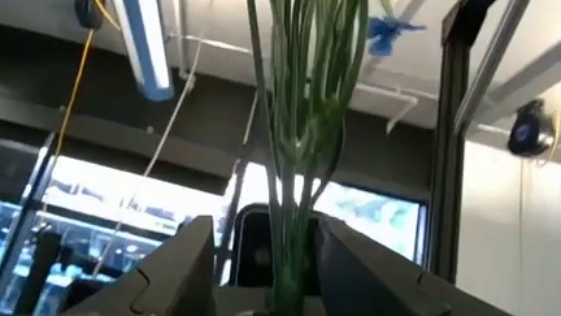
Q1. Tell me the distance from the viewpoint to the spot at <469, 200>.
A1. 322.5 centimeters

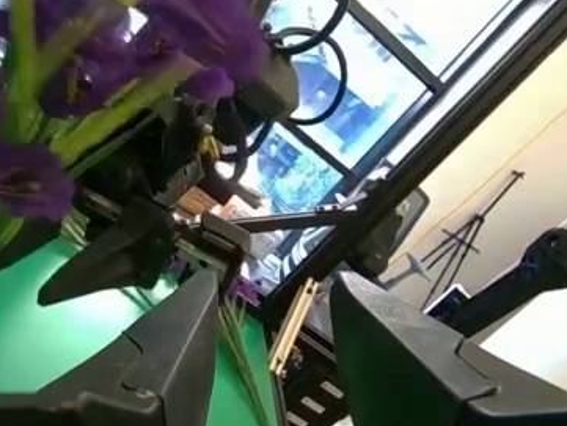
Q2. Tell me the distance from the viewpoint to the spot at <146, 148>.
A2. 30.0 centimeters

